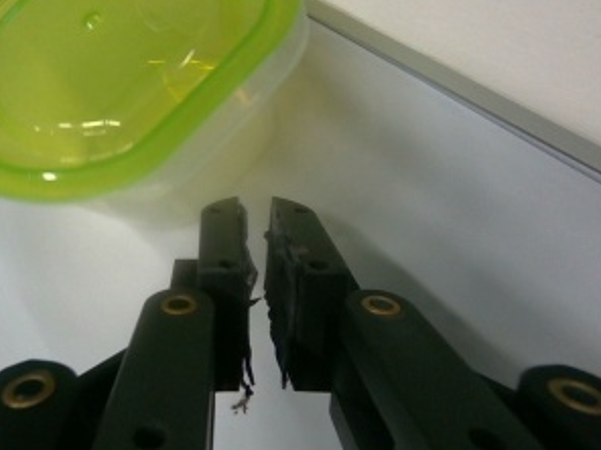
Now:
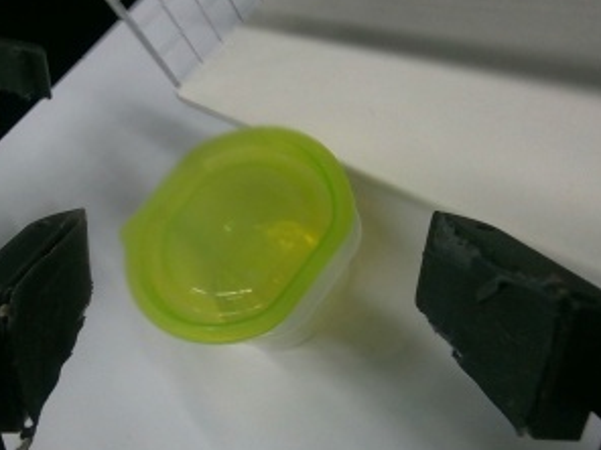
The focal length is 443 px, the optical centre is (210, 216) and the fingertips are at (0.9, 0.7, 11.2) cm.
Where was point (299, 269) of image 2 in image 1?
[191, 92]
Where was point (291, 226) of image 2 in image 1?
[193, 25]
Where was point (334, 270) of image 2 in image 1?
[249, 100]
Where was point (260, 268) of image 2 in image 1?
[140, 92]
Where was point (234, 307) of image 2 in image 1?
[88, 146]
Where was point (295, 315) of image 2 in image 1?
[174, 165]
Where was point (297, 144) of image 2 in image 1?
out of view
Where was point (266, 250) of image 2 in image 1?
[151, 63]
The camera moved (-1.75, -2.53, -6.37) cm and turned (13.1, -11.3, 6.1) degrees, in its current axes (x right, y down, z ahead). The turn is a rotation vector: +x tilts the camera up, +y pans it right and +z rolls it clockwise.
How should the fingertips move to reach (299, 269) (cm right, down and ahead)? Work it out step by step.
In image 1: (191, 92)
Lens distortion: small
With the camera's turn undone = (191, 92) rotated by (-13.1, 11.3, -6.1) degrees = (271, 194)
Disparity in y = 194 - 269 = -75 px
Pixels from centre = 194 - 216 = -22 px
Depth = (focal length * move down - pixels from centre * move ahead) / disparity = (443 * (-2.53) - (-22) * (-6.37)) / (-75) = (-1120.79 - 140.14) / (-75) = -1260.93 / (-75) = 16.8 cm
Right of the camera = (x - centre x) * depth / focal length = (299 - 210) * 16.8 / 443 = 3.4 cm
Down from the camera = (y - centre y) * depth / focal length = (269 - 216) * 16.8 / 443 = 2.0 cm
From the fingertips = (right, down, depth) - fingertips = (3.4, 2.0, 16.8) - (0.9, 0.7, 11.2) = (2.5, 1.3, 5.6) cm
If I closed now, would that point be between the fingertips? no
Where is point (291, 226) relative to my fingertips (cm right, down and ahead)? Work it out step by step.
In image 1: (193, 25)
Lens distortion: small
With the camera's turn undone = (193, 25) rotated by (-13.1, 11.3, -6.1) degrees = (265, 133)
Disparity in y = 133 - 226 = -93 px
Pixels from centre = 133 - 216 = -83 px
Depth = (focal length * move down - pixels from centre * move ahead) / disparity = (443 * (-2.53) - (-83) * (-6.37)) / (-93) = (-1120.79 - 528.71) / (-93) = -1649.5 / (-93) = 17.7 cm
Right of the camera = (x - centre x) * depth / focal length = (291 - 210) * 17.7 / 443 = 3.2 cm
Down from the camera = (y - centre y) * depth / focal length = (226 - 216) * 17.7 / 443 = 0.4 cm
From the fingertips = (right, down, depth) - fingertips = (3.2, 0.4, 17.7) - (0.9, 0.7, 11.2) = (2.3, -0.3, 6.5) cm
If I closed now, would that point be between the fingertips? no
